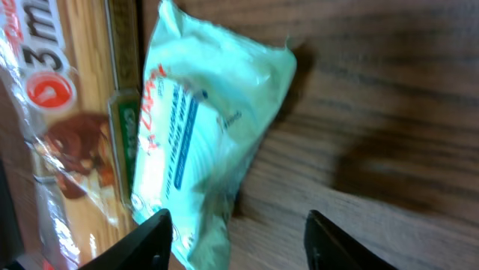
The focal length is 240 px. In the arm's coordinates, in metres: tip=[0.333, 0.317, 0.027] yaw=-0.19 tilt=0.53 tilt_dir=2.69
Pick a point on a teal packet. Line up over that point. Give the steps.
Teal packet: at (218, 76)
Going straight down, the gripper lands at: (271, 184)
Offset right in the picture ~ -0.019 m
Offset up in the picture ~ 0.054 m
Picture right, in the arm's axes = (cos(yaw), sin(yaw)) = (cos(-0.19), sin(-0.19)) = (0.982, -0.189)
Picture up, in the arm's axes = (-sin(yaw), cos(yaw)) = (0.189, 0.982)
Move = offset right * picture right + offset up * picture up = -0.019 * (0.982, -0.189) + 0.054 * (0.189, 0.982) = (-0.008, 0.057) m
Goal = tip + move = (0.333, 0.317) + (-0.008, 0.057) = (0.325, 0.374) m
Distance to move = sqrt((-0.008)**2 + 0.057**2) = 0.058 m
Lined up already (within 0.02 m)? 0.058 >= 0.02, so no
